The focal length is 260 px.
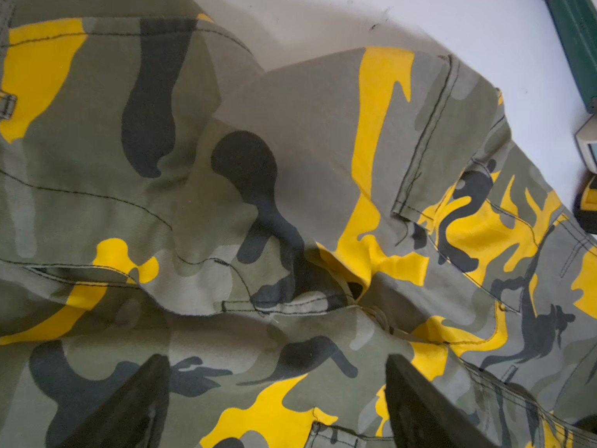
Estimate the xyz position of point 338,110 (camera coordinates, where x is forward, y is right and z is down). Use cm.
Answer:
(13.5, 2.0, -5.4)

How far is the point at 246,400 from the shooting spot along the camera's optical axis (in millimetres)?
198

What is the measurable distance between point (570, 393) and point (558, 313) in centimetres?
11.5

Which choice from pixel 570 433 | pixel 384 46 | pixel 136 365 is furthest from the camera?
pixel 570 433

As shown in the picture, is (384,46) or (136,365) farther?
(384,46)

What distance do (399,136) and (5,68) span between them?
0.687 ft

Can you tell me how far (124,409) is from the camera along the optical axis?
65 mm

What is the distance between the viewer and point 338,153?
0.448ft

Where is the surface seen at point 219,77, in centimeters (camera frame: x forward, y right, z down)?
(11.8, -3.7, -6.4)

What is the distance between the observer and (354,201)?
0.472 feet

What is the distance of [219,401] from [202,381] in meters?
0.032

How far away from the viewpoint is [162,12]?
12.1 centimetres

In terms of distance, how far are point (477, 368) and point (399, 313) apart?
4.88 inches

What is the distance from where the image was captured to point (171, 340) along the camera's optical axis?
14.6 centimetres

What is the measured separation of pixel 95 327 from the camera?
153 millimetres

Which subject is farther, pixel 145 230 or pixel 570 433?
pixel 570 433

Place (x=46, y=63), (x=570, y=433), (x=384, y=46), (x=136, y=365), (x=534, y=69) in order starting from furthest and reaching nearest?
(x=570, y=433)
(x=534, y=69)
(x=384, y=46)
(x=136, y=365)
(x=46, y=63)

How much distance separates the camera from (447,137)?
0.629 feet

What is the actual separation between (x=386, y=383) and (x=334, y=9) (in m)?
0.220

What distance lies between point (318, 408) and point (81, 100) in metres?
0.255

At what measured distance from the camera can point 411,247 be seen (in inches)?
7.54

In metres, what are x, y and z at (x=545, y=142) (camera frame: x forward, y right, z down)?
(0.276, 0.240, -0.075)

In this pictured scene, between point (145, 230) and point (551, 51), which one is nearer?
point (145, 230)
